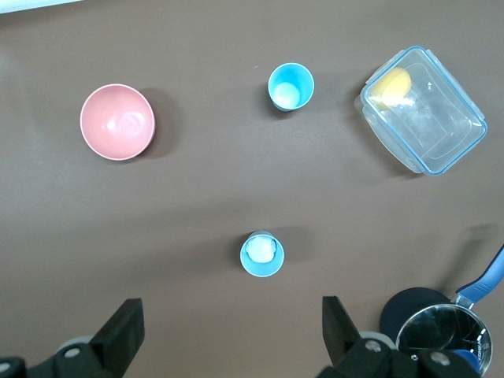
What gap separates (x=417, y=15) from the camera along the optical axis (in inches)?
22.37

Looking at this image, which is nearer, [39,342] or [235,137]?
[235,137]

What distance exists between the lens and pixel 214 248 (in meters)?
0.611

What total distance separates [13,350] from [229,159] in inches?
23.59

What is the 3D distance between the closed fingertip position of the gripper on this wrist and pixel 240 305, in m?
0.491

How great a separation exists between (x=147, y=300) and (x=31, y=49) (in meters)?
0.539

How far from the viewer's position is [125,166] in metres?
0.597

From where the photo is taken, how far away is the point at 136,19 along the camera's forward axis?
1.874ft

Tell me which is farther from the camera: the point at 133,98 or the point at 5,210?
the point at 5,210

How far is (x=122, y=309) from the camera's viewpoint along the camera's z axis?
0.136 meters

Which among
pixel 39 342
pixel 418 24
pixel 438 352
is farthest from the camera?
pixel 39 342

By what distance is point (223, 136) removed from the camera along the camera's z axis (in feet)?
1.939

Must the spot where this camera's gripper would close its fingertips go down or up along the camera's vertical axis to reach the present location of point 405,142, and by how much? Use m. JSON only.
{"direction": "up", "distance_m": 0.140}

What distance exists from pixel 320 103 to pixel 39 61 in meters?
0.546

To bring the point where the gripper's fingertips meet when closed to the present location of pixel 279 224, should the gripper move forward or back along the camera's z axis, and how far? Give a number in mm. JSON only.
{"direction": "forward", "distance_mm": 443}

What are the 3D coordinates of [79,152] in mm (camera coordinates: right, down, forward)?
(-344, -74, 595)

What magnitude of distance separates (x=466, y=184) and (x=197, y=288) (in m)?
0.577

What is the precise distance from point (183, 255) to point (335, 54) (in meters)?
0.489

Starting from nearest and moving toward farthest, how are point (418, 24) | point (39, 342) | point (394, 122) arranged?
1. point (394, 122)
2. point (418, 24)
3. point (39, 342)

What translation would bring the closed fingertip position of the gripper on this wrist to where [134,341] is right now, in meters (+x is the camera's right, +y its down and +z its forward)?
(-0.044, 0.010, -0.025)

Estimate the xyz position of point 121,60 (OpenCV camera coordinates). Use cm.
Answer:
(-25.4, -24.7, 57.9)

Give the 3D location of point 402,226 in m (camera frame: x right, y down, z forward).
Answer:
(0.296, 0.072, 0.606)

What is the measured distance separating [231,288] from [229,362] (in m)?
0.162

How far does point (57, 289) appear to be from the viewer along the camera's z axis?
0.619 metres

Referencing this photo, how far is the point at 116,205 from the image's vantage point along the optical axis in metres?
0.604

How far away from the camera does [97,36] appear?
22.62 inches

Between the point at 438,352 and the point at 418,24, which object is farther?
the point at 418,24
